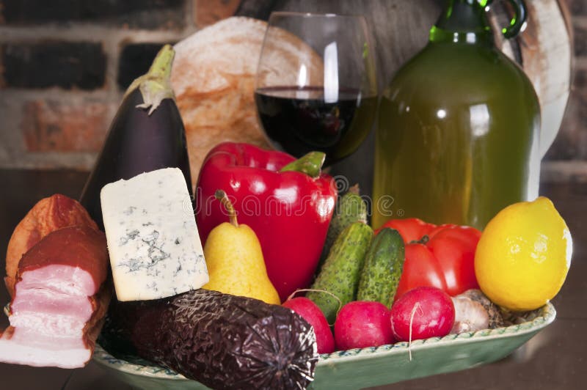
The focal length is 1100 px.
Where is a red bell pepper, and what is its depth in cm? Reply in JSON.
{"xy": [271, 207], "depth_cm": 84.7}
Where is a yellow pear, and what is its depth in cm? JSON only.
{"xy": [237, 259], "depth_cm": 78.6}
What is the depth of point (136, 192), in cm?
72.8
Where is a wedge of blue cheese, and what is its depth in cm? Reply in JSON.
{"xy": [152, 237], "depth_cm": 71.1}
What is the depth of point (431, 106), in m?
0.926
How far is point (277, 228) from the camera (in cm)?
85.2
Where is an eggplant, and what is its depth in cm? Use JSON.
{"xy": [141, 135], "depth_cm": 86.7}
